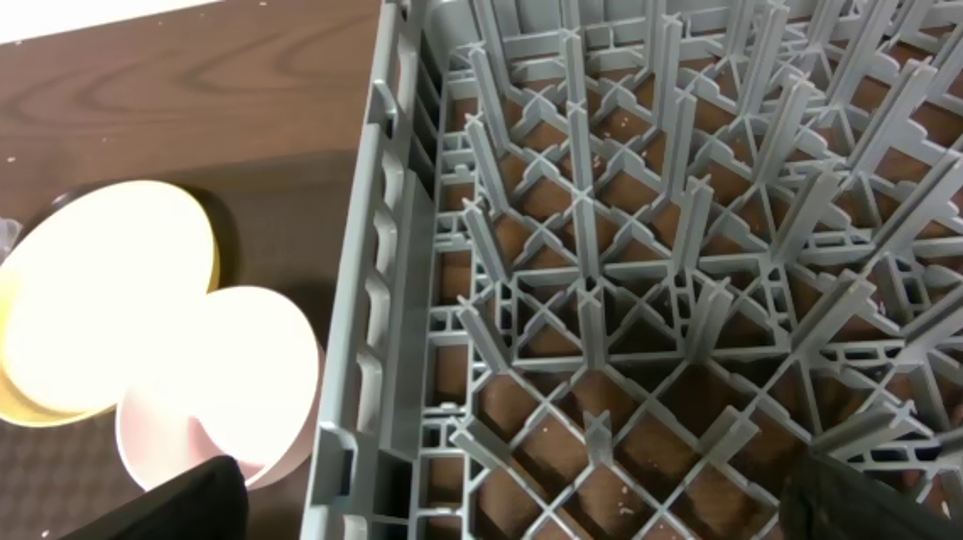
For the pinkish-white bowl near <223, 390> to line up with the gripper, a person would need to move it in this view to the right.
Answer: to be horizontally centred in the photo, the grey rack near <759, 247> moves left.
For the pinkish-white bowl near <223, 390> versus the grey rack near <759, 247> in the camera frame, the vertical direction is down.
